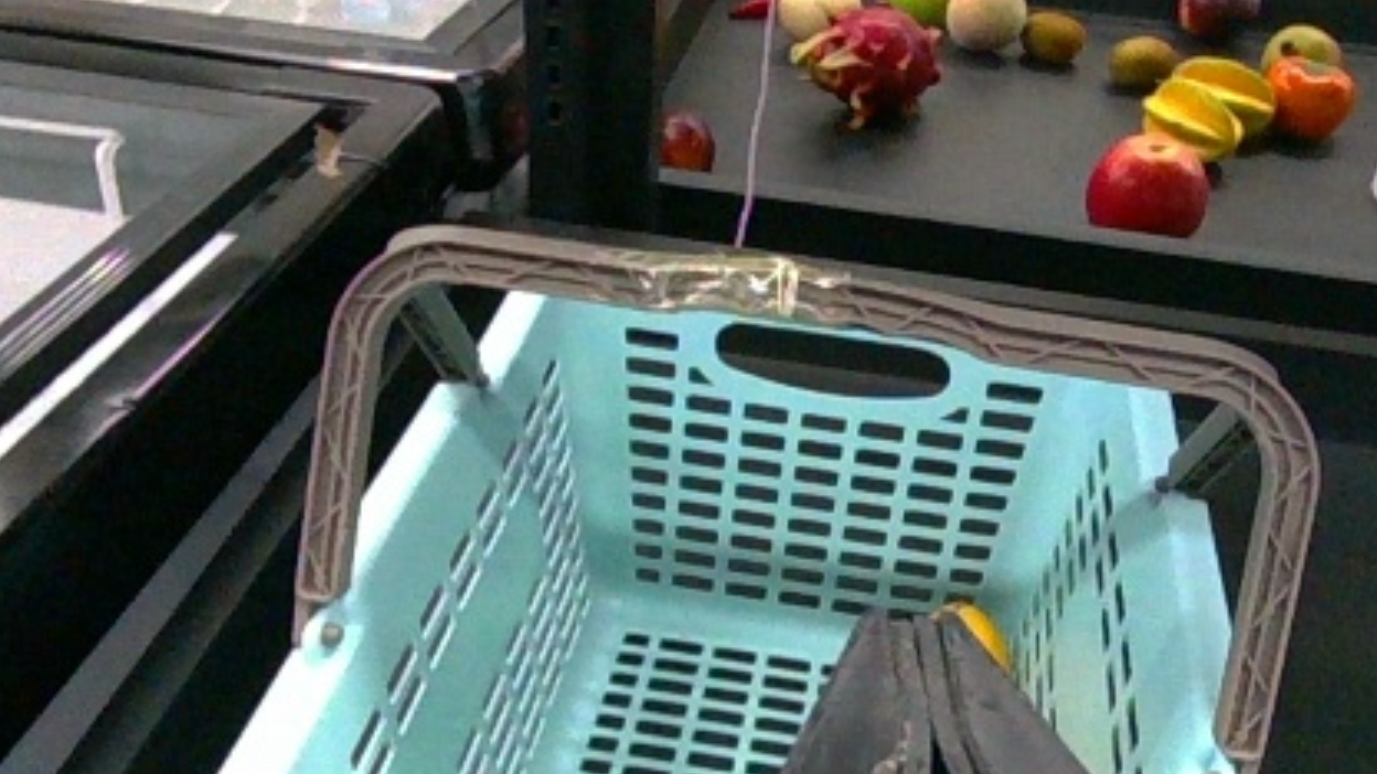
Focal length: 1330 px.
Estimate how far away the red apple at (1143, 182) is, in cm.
104.2
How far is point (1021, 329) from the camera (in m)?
0.368
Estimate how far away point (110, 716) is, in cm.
54.2
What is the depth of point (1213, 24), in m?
1.490
